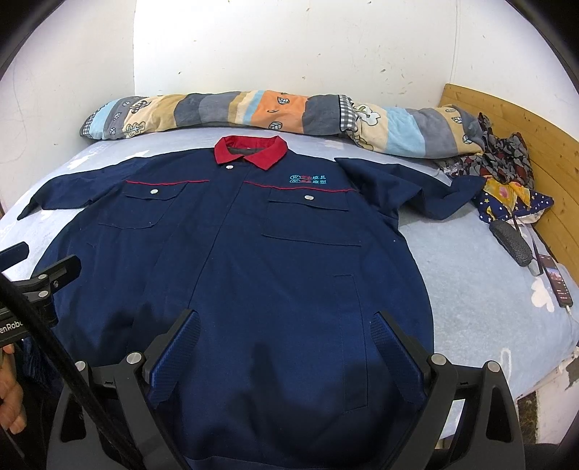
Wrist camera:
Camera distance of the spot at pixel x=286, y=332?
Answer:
17.9 centimeters
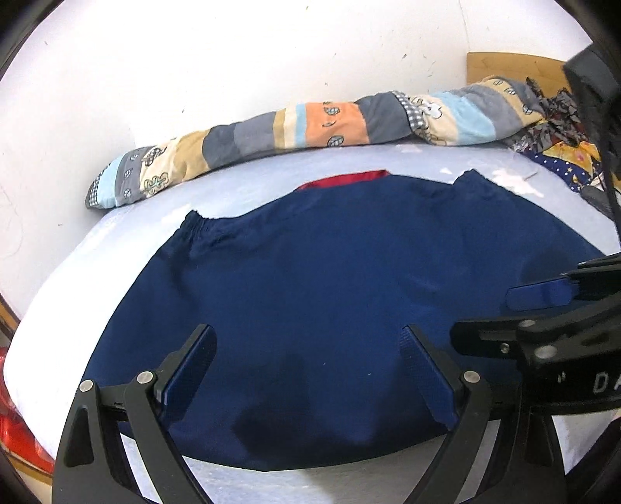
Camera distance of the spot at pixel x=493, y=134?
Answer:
46.9 centimeters
